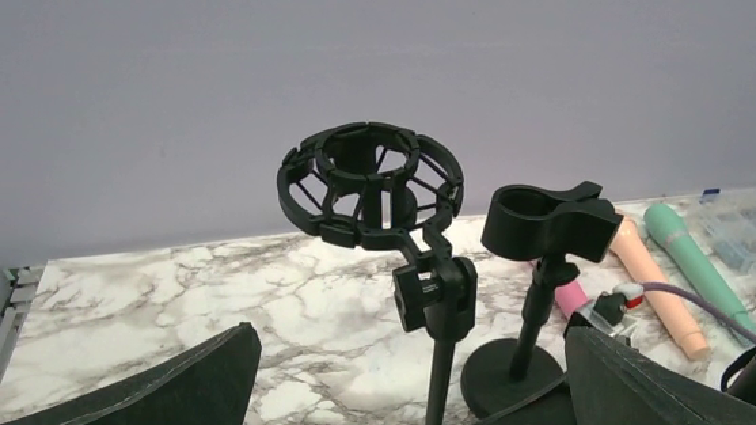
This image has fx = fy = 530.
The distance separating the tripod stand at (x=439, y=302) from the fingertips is 80 millimetres.
